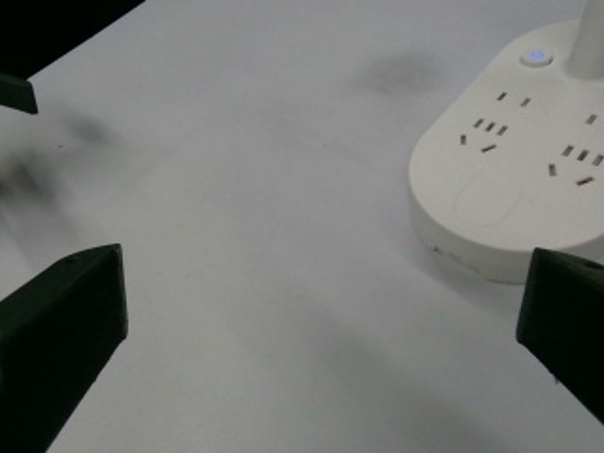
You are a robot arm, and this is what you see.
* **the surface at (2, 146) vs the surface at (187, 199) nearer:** the surface at (187, 199)
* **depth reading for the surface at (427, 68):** 0.304 meters
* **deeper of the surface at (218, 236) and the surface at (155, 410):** the surface at (218, 236)
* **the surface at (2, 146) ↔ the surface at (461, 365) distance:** 0.457 meters
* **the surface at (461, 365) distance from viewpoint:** 0.182 meters
